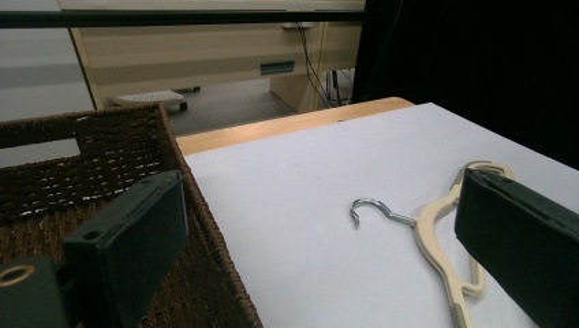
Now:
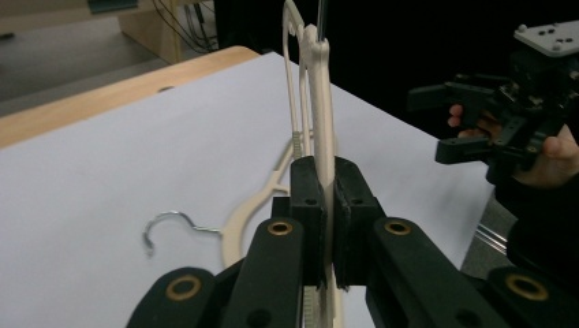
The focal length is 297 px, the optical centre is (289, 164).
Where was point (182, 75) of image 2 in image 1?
[353, 113]
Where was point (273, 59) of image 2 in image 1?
[432, 107]
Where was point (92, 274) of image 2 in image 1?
[316, 228]
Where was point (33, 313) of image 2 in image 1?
[283, 242]
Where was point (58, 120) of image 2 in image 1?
[270, 132]
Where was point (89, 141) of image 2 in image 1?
[298, 145]
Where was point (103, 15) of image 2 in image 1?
[265, 76]
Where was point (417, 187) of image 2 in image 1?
out of view
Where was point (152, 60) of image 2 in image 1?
[291, 114]
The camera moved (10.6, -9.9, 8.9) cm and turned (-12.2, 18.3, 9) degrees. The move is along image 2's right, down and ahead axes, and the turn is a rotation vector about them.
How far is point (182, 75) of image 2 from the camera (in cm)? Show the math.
Same point in image 1: (353, 113)
Lens distortion: small
With the camera's turn undone = (353, 113) rotated by (12.2, -18.3, -9) degrees = (244, 43)
Parallax in x = 244 − 182 = 62 px
Pixels from centre = 244 − 289 = -45 px
Depth = (focal length × move right − pixels from centre × move ahead) ÷ parallax = (297 × 10.6 − (-45) × 8.9) ÷ 62 = (3148.2 − (-400.5)) ÷ 62 = 3548.7 ÷ 62 = 57.2 cm
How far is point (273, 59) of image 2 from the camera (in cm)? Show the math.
Same point in image 1: (432, 107)
Lens distortion: small
With the camera's turn undone = (432, 107) rotated by (12.2, -18.3, -9) degrees = (319, 31)
Parallax in x = 319 − 273 = 46 px
Pixels from centre = 319 − 289 = 30 px
Depth = (focal length × move right − pixels from centre × move ahead) ÷ parallax = (297 × 10.6 − 30 × 8.9) ÷ 46 = (3148.2 − 267) ÷ 46 = 2881.2 ÷ 46 = 62.6 cm
